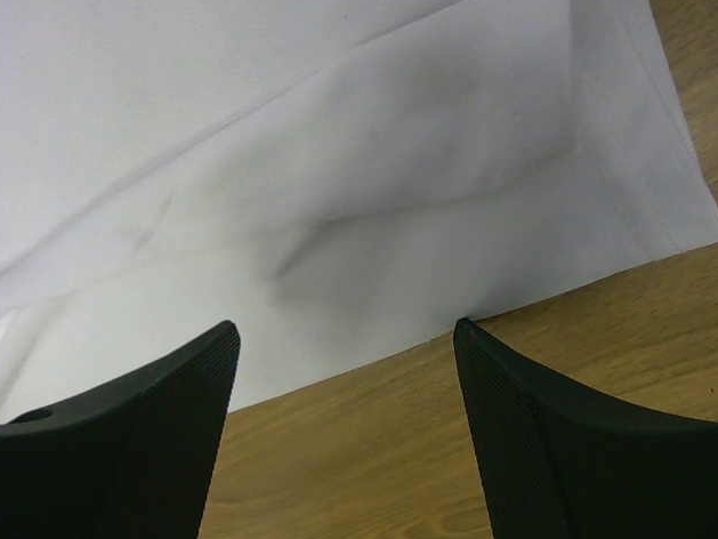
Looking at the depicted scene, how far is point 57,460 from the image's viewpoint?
0.06m

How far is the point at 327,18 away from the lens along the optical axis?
11.6 cm

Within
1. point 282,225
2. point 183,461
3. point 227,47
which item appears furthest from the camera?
point 282,225

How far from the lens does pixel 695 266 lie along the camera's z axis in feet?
0.41

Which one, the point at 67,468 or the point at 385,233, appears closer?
the point at 67,468

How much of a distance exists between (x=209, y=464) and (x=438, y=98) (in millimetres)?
116

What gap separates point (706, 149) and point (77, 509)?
0.15 m

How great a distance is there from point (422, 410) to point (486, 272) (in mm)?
69

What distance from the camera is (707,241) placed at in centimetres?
12.0

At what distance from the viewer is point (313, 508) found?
0.24m

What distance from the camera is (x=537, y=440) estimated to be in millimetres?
80

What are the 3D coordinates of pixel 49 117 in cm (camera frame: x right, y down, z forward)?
(-10.6, -5.2, 15.2)

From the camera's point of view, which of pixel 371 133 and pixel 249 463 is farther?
pixel 249 463

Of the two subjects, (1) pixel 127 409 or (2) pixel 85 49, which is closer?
(1) pixel 127 409

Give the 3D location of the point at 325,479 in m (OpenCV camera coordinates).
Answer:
(-0.016, 0.103, 0.219)

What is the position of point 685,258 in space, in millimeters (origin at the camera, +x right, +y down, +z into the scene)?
(92, -3, 124)

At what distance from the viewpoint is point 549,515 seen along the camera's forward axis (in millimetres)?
75

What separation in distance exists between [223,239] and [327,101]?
2.49 inches

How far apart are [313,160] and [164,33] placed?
0.06 metres

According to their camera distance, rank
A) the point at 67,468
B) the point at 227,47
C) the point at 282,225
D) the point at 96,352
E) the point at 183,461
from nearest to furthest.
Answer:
the point at 67,468 < the point at 183,461 < the point at 227,47 < the point at 282,225 < the point at 96,352

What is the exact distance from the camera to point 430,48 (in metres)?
0.11

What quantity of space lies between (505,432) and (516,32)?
94 millimetres

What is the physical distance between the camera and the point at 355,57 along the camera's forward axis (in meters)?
0.12
